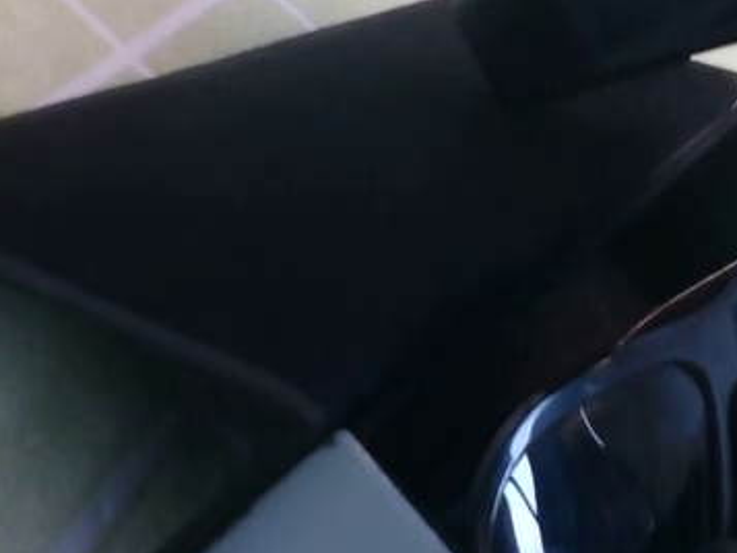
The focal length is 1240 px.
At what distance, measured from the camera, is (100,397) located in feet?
0.464

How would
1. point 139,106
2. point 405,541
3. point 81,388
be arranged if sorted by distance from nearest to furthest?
point 405,541 < point 81,388 < point 139,106

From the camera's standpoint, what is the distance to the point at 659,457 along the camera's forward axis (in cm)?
15.4

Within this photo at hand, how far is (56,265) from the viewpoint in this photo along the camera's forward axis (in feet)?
0.424

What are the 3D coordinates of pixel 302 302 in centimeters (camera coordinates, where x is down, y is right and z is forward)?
(0.3, -0.7, 13.7)

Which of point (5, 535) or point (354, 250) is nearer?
point (5, 535)

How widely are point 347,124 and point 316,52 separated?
0.024 m

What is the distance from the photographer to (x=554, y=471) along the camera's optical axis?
0.476ft

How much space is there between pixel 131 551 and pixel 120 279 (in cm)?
2.9

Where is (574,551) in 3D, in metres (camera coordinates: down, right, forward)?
(0.031, 0.023, 0.141)

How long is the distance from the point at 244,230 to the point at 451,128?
0.051 meters

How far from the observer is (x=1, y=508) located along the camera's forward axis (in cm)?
12.4

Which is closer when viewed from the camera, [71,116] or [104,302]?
[104,302]

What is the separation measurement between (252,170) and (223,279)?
0.026 m

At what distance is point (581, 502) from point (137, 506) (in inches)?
2.01

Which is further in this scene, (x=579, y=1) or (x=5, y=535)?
(x=579, y=1)

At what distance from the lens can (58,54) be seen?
0.178 m

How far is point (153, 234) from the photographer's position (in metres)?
0.140

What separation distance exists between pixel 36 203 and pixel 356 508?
50mm

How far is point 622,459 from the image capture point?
0.151m

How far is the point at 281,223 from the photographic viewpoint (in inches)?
5.93

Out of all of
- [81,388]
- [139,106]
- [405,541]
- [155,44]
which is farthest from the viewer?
[155,44]

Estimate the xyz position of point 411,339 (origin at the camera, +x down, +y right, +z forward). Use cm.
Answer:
(0.7, 0.5, 14.1)
